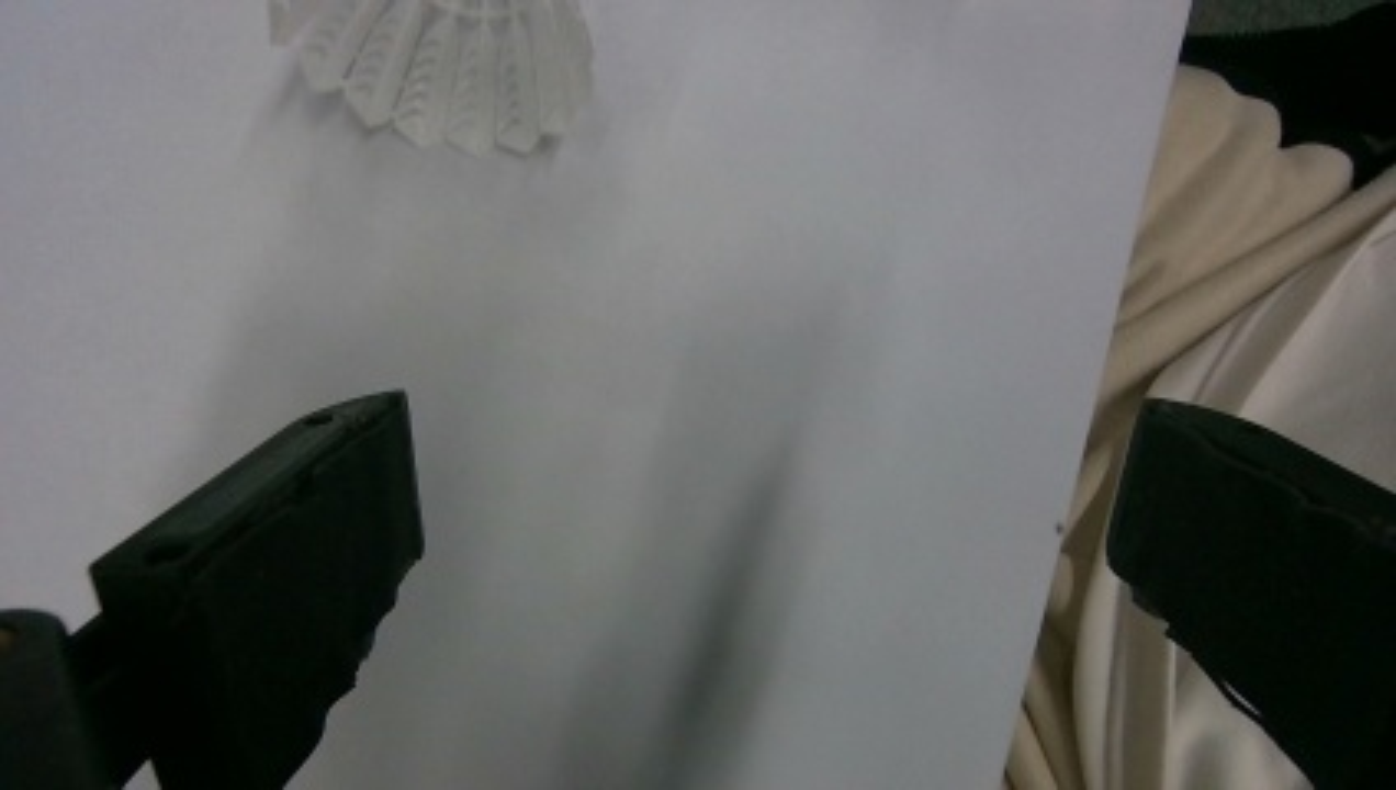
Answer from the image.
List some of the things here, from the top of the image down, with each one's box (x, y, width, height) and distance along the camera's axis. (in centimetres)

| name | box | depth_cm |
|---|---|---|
| white shuttlecock | [270, 0, 323, 155] | 17.3 |
| beige cloth | [1004, 69, 392, 721] | 23.9 |

